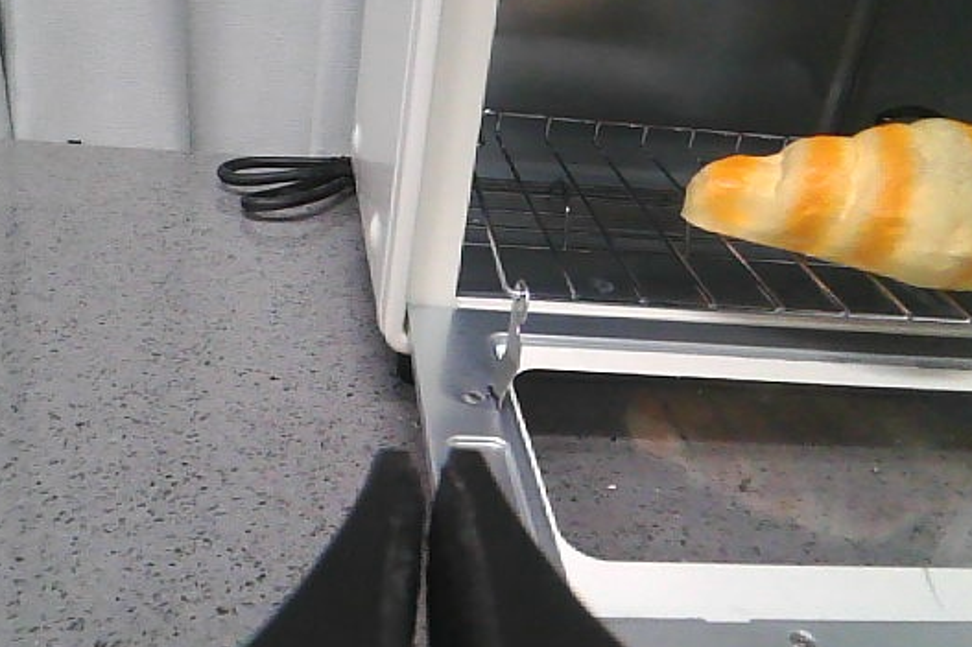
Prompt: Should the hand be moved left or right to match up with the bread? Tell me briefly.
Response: The bread is positioned to the gripper's right.

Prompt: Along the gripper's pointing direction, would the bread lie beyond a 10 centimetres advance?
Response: Yes

